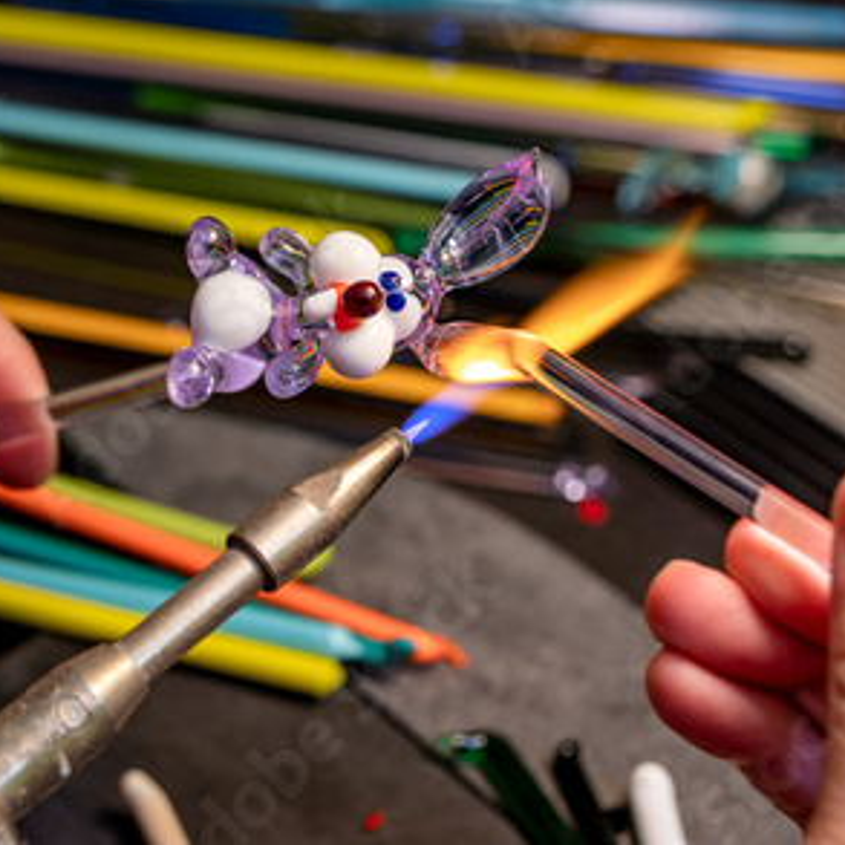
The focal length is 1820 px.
The z-distance from the camera to the glass figurine located at (344, 289) is twelve inches.
The turquoise glass rod located at (85, 128) appears at a camera distance of twenty-two inches.
The bunny ear located at (488, 223) has a depth from the camera of twelve inches.
